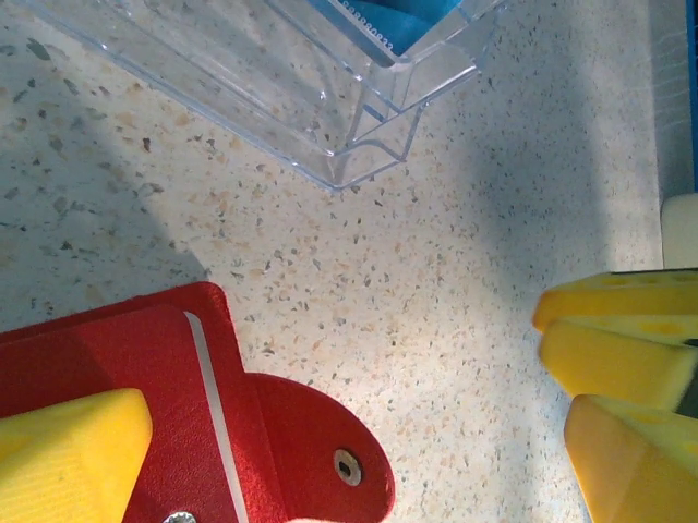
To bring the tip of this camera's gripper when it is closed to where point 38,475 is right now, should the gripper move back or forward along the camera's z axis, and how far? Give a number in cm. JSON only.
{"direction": "back", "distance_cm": 3.1}

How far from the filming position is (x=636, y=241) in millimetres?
339

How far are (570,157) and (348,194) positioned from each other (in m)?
0.19

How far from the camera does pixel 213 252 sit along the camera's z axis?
4.82 inches

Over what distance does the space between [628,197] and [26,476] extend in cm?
38.9

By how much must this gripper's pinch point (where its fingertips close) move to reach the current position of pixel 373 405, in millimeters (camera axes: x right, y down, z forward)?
(8, 20, 65)

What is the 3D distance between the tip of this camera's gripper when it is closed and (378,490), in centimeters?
2.3

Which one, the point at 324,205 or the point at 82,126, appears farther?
the point at 324,205

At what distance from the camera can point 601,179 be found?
29.9 centimetres

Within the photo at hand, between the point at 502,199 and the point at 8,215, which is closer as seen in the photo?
the point at 8,215

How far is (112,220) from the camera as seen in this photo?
106mm

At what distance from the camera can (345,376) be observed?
0.15 metres

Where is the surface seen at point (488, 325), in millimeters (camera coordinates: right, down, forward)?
(68, 31, 206)

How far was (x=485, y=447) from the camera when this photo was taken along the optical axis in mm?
202

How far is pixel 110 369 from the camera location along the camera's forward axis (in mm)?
93

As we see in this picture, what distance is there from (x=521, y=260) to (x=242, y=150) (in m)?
0.16

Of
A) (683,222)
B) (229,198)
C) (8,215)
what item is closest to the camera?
(8,215)

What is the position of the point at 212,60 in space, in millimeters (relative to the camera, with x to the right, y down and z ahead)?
(-40, -59, 124)

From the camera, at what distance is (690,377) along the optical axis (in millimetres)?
99

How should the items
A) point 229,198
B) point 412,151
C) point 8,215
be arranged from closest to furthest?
point 8,215 → point 229,198 → point 412,151

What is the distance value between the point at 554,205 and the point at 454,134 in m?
0.10

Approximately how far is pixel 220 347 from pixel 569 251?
22.9cm

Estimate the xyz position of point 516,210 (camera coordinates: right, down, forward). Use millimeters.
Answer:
(89, -27, 226)

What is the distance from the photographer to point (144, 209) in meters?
0.11

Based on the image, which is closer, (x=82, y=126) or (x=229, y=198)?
(x=82, y=126)

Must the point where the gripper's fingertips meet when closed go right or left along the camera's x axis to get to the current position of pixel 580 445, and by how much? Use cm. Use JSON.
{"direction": "right", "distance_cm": 4.7}

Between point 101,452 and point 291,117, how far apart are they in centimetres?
10.7
